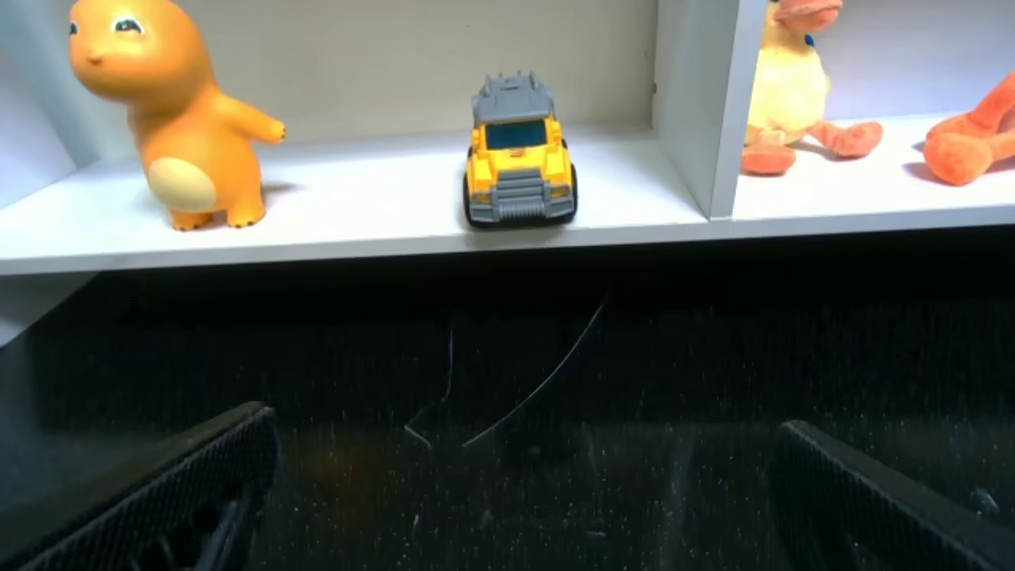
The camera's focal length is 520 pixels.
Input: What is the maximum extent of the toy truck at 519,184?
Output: That's around 8.3 cm.
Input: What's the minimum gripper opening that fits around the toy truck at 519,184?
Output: Around 5.2 cm across.
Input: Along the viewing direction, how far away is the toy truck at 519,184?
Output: 26.6 cm.
